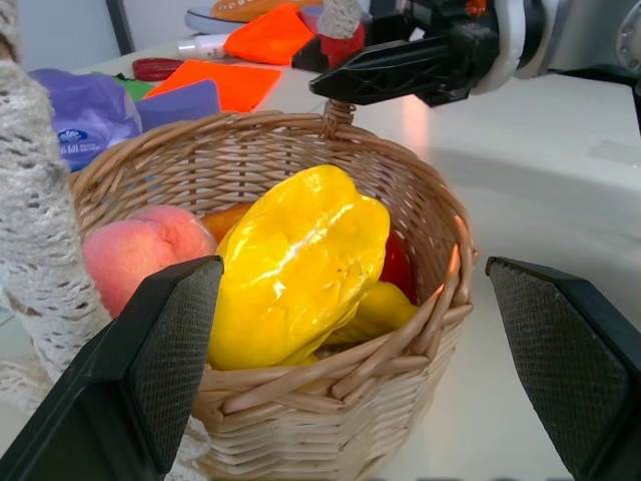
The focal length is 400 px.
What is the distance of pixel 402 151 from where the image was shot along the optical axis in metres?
0.232

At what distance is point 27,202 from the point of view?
0.257 feet

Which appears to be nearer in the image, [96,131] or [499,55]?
[499,55]

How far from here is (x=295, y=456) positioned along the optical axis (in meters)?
0.137

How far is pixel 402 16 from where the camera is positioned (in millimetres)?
242

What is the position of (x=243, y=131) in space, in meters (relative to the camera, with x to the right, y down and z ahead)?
(-0.049, -0.071, 0.256)

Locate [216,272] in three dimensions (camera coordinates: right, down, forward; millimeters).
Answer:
(-26, 8, 101)

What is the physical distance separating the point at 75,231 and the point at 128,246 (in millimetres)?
78

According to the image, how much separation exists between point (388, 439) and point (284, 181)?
0.394 ft

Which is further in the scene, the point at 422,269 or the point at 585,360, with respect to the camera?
the point at 422,269

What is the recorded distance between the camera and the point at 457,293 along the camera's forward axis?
15.4 cm

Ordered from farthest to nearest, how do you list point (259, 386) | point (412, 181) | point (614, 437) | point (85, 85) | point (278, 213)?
point (85, 85) > point (412, 181) > point (278, 213) > point (259, 386) > point (614, 437)

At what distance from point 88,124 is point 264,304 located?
0.343 metres

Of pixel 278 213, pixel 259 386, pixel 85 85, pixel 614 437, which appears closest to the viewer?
pixel 614 437

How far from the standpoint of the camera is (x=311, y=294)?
0.149 metres

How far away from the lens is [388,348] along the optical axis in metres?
0.124

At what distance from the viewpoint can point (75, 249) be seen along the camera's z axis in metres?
0.089

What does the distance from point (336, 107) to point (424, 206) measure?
0.264ft

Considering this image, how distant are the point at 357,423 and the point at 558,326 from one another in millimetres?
86

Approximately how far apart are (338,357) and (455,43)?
16.9cm

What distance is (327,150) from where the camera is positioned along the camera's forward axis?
0.859 feet

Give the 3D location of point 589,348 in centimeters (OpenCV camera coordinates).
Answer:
(4.5, 1.8, 6.5)

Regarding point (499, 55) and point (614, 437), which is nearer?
point (614, 437)
